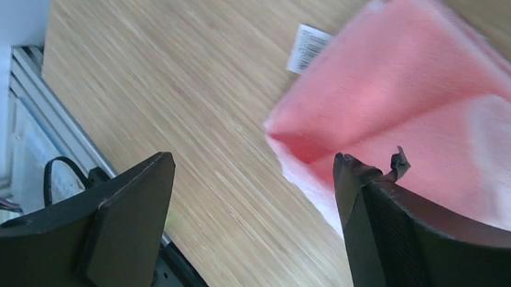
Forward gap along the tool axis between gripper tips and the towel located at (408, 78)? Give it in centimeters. Approximately 4.6 cm.
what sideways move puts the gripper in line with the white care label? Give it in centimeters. 3.4 cm right.
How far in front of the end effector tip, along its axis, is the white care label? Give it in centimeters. Approximately 9.1 cm.
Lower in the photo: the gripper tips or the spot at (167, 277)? The spot at (167, 277).
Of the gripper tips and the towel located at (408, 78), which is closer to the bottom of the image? The gripper tips.
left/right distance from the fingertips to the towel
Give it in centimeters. 7.7 cm right.
